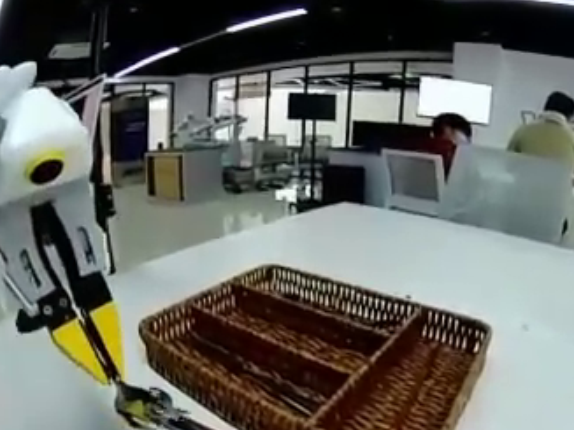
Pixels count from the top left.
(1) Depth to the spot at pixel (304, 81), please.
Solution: Approximately 5972 mm.
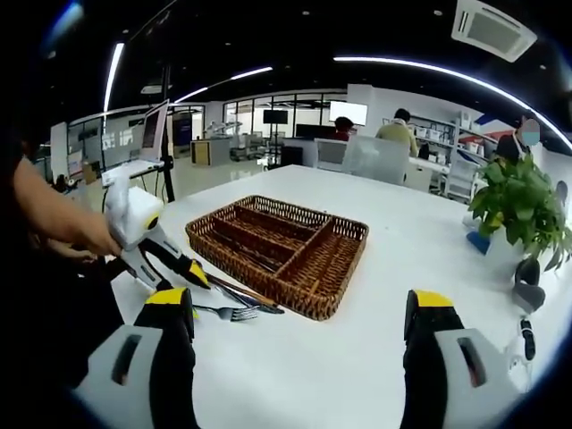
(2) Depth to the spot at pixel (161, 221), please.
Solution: Approximately 488 mm.
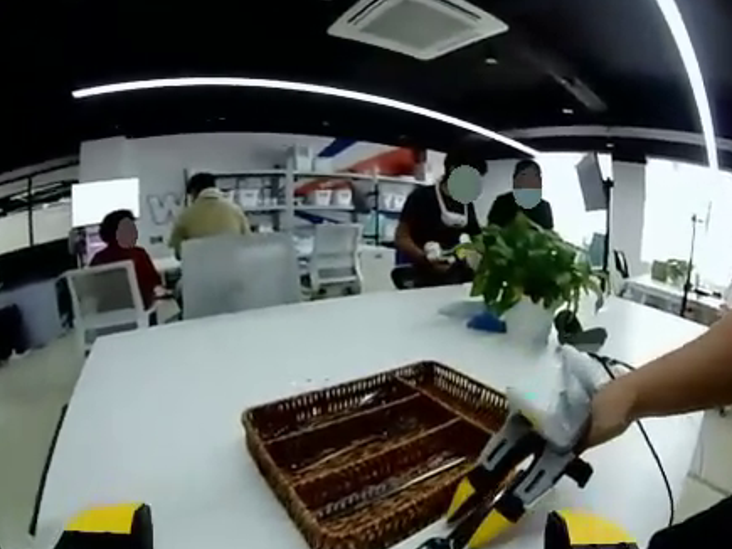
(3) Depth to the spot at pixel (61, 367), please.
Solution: Approximately 2330 mm.
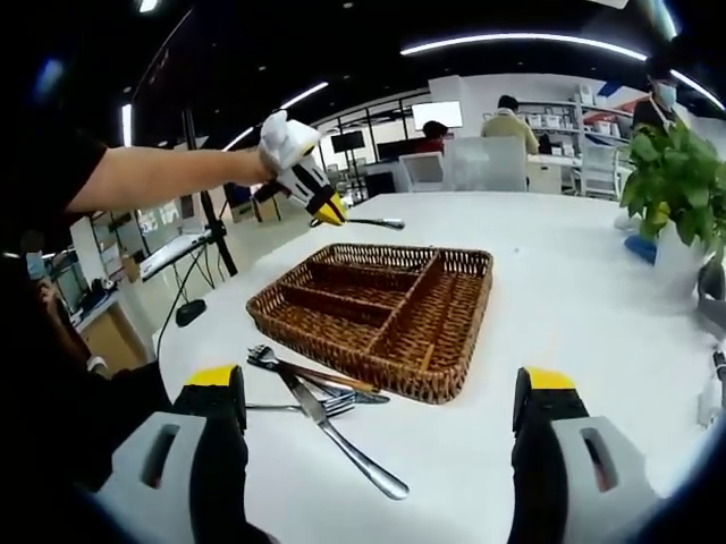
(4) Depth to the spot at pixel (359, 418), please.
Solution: Approximately 210 mm.
